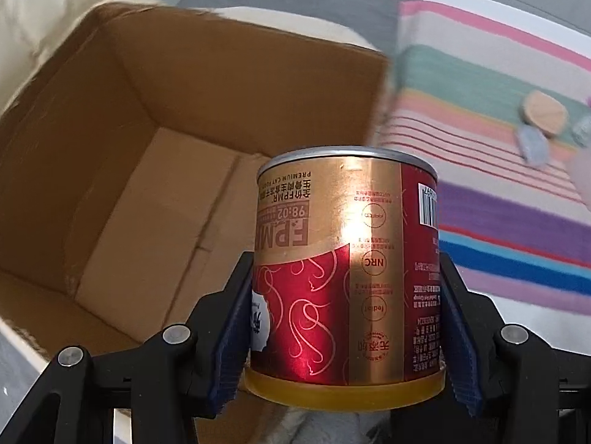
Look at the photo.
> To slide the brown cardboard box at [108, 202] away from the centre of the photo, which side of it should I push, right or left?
right
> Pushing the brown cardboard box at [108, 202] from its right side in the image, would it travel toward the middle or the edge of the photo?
the edge
